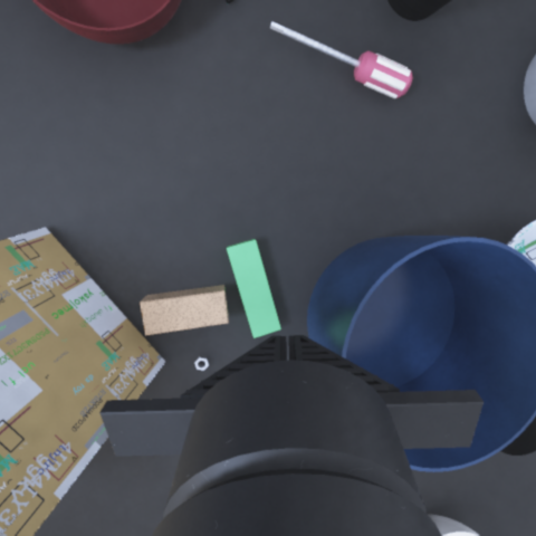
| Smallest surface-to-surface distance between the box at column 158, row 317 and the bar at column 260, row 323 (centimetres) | 1.0 |
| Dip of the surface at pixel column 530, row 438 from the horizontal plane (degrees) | 87 |
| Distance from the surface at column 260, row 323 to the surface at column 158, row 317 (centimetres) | 7.6 |
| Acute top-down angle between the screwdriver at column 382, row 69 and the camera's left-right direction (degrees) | 17 |
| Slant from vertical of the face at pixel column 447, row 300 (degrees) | 90 |
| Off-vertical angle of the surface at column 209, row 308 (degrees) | 90 |
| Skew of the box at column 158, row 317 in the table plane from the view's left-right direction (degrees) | 6 |
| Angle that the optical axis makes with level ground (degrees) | 79 |
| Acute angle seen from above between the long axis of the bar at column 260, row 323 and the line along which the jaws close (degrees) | 77 |
